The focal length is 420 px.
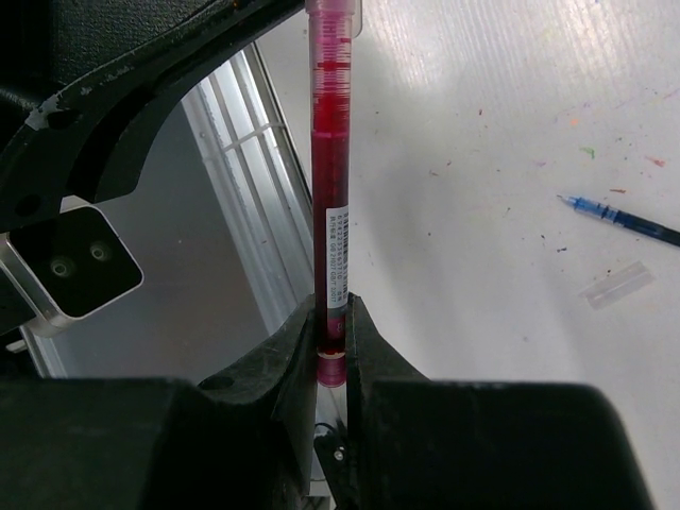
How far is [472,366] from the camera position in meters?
0.348

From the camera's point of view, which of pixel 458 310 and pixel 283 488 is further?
pixel 458 310

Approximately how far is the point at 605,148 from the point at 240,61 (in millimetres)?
305

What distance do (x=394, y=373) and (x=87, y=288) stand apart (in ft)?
0.457

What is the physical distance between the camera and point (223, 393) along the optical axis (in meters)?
0.070

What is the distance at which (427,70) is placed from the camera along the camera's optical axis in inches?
12.26

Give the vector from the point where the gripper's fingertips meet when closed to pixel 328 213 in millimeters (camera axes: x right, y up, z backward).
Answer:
(0, 29, 42)

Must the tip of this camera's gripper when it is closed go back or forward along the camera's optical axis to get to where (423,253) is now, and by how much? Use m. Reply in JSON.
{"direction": "forward", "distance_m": 0.196}

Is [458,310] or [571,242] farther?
[458,310]

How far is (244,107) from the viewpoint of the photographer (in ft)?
1.265

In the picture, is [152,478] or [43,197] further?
[43,197]

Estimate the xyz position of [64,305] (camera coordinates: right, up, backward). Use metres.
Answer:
(-0.106, -0.020, -0.154)

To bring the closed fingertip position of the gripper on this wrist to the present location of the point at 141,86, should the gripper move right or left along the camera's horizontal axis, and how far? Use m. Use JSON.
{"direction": "left", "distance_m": 0.054}

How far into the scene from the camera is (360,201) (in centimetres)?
35.9

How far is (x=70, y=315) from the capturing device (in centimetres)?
15.4

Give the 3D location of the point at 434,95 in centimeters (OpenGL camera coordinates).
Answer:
(6.5, 11.9, -31.3)

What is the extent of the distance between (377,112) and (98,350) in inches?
20.07

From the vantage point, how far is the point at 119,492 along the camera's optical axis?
0.029m

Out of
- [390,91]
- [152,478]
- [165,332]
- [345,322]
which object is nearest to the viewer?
[152,478]

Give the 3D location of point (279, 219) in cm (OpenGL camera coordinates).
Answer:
(-6.4, 3.1, -39.6)

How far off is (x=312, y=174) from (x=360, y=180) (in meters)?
0.253

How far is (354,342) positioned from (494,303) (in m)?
0.257

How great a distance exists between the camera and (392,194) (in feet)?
1.132

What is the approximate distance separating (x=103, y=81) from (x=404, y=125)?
0.851 feet

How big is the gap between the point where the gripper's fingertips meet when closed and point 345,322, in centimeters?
3.1

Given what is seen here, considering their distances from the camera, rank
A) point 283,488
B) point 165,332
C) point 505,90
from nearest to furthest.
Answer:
point 283,488
point 505,90
point 165,332

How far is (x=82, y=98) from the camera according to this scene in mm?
99
